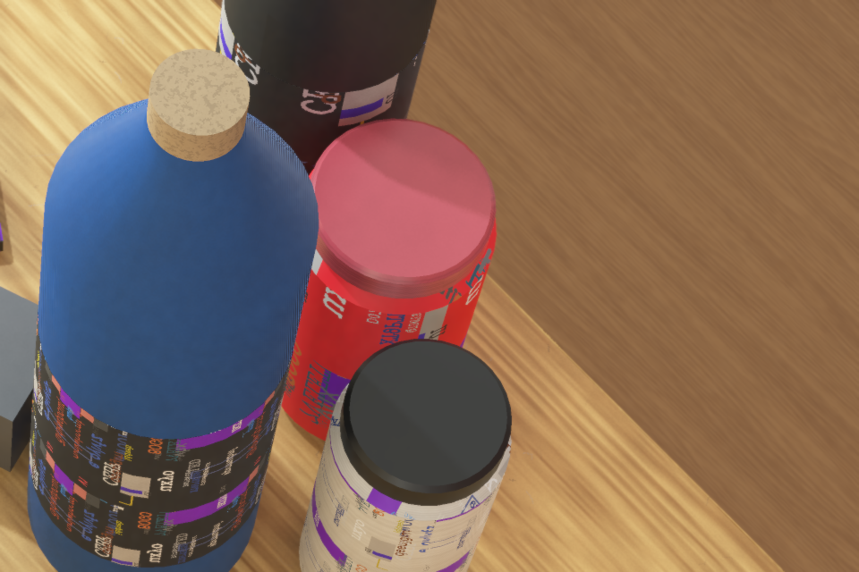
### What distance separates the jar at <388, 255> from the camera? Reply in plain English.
I'd estimate 1.143 metres.

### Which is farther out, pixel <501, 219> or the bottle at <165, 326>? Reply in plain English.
The farther one is pixel <501, 219>.

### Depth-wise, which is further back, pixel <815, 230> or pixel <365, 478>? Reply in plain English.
Pixel <815, 230> is the farther one.

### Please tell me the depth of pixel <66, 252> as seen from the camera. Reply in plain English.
1.020 metres or so.

